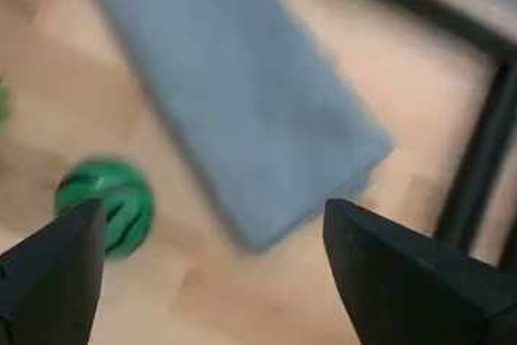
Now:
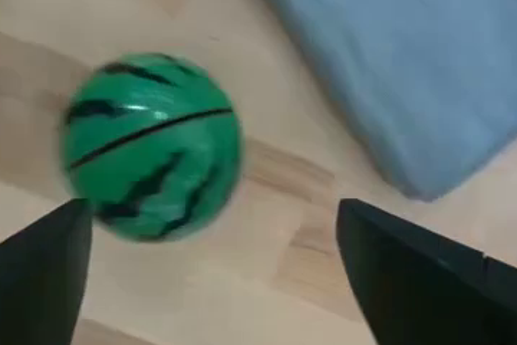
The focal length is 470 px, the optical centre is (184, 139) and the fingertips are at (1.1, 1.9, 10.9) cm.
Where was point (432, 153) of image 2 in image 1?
[257, 225]
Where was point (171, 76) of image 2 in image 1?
[120, 167]
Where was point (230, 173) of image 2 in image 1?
[146, 221]
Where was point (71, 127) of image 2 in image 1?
[66, 190]
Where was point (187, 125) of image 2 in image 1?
[127, 189]
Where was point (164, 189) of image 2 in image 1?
[110, 225]
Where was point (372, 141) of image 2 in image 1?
[227, 216]
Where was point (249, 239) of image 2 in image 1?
[156, 277]
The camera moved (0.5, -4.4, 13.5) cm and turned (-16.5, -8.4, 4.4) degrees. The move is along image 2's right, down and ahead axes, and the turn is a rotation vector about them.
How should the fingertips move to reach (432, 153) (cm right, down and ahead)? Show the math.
Same point in image 1: (257, 225)
Lens distortion: small
Without the rotation = (257, 225) rotated by (16.5, 8.4, -4.4) degrees = (330, 80)
Parallax in x = 330 − 432 = -102 px
Pixels from centre = 330 − 184 = 146 px
Depth = (focal length × move right − pixels from centre × move ahead) ÷ parallax = (470 × 0.5 − 146 × 13.5) ÷ (-102) = (235 − 1971) ÷ (-102) = -1736 ÷ (-102) = 17.0 cm
Right of the camera = (x − centre x) × depth ÷ focal length = (432 − 184) × 17.0 ÷ 470 = 9.0 cm
Down from the camera = (y − centre y) × depth ÷ focal length = (153 − 139) × 17.0 ÷ 470 = 0.5 cm
Offset = (right, down, depth) − fingertips = (9.0, 0.5, 17.0) − (1.1, 1.9, 10.9) = (7.9, -1.4, 6.1) cm
Would closing now pinch that exact spot? no
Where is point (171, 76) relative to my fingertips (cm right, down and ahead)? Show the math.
Same point in image 1: (120, 167)
Lens distortion: small
Without the rotation = (120, 167) rotated by (16.5, 8.4, -4.4) degrees = (186, 32)
Parallax in y = 32 − 76 = -44 px
Pixels from centre = 32 − 139 = -107 px
Depth = (focal length × move down − pixels from centre × move ahead) ÷ parallax = (470 × (-4.4) − (-107) × 13.5) ÷ (-44) = (-2068 − (-1444.5)) ÷ (-44) = -623.5 ÷ (-44) = 14.2 cm
Right of the camera = (x − centre x) × depth ÷ focal length = (171 − 184) × 14.2 ÷ 470 = -0.4 cm
Down from the camera = (y − centre y) × depth ÷ focal length = (76 − 139) × 14.2 ÷ 470 = -1.9 cm
Offset = (right, down, depth) − fingertips = (-0.4, -1.9, 14.2) − (1.1, 1.9, 10.9) = (-1.5, -3.8, 3.3) cm
Would closing now pinch that exact spot? no
